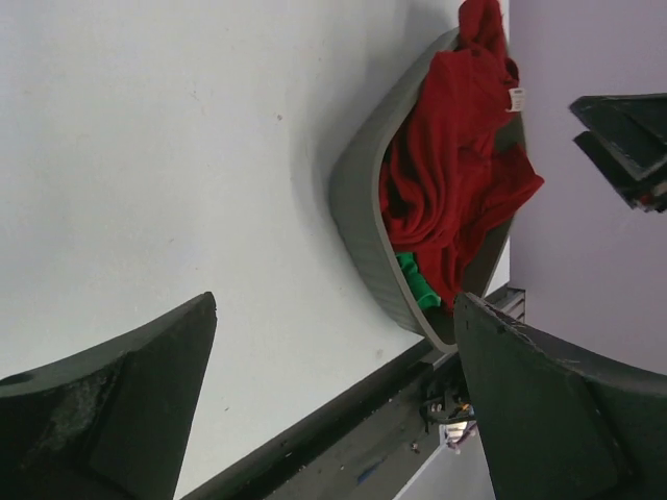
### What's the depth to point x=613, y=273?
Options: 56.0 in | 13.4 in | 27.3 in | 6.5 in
27.3 in

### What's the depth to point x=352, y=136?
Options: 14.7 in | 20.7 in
14.7 in

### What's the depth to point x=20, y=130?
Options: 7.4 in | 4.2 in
7.4 in

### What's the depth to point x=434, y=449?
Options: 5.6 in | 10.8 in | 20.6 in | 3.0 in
20.6 in

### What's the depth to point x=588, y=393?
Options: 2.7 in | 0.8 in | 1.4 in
2.7 in

